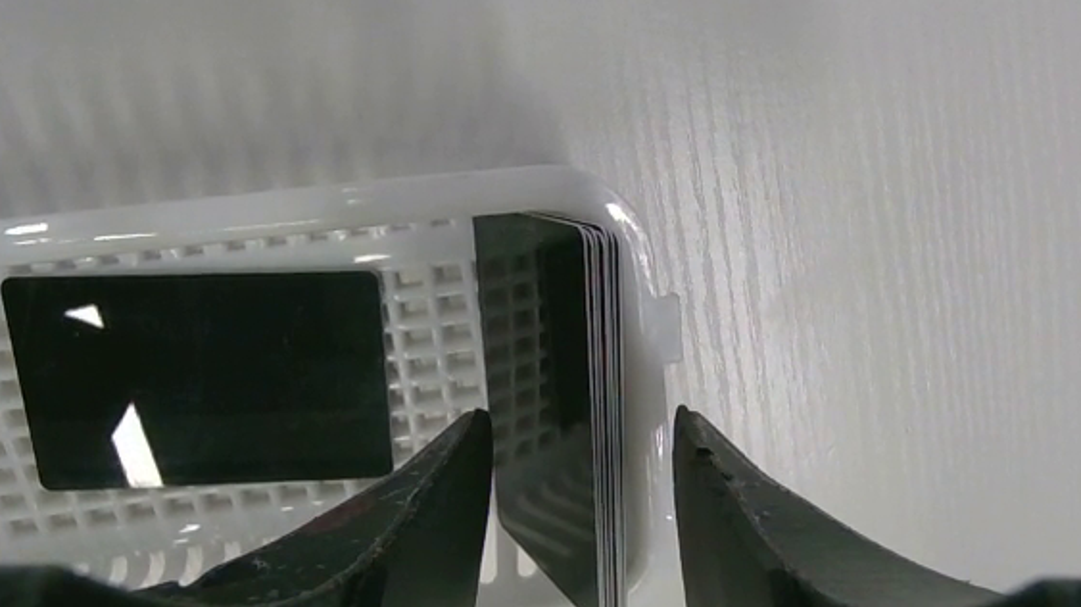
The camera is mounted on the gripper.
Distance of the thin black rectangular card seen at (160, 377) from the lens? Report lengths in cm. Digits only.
18.1
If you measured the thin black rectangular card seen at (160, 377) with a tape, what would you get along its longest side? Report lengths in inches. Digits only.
3.4
